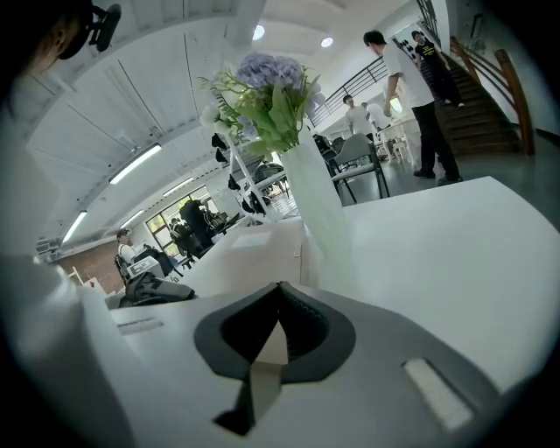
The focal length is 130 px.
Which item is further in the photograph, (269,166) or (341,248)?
(269,166)

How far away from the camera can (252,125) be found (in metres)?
0.162

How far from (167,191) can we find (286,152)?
15.813 ft

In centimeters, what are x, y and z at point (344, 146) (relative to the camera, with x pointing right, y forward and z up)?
(73.4, 131.3, 83.2)

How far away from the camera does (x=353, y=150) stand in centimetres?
121.5

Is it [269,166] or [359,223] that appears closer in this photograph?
[359,223]

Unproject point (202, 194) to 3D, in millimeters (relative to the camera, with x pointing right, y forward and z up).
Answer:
(-2609, 4061, 835)

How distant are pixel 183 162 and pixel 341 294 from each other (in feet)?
14.904

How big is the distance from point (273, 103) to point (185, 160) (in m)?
4.362

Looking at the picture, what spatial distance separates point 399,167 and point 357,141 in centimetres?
180.0

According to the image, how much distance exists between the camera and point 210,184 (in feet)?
13.603

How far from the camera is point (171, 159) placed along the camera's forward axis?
105.87 inches

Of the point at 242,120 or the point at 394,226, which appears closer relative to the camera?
the point at 242,120

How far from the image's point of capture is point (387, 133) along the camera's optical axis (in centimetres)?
196.5

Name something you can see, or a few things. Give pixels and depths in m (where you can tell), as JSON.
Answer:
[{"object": "vase", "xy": [318, 218], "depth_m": 0.216}, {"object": "staircase", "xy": [477, 112]}]

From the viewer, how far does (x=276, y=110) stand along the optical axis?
0.428 feet

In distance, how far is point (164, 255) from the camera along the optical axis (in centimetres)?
139.5

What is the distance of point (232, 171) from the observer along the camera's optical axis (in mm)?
1778
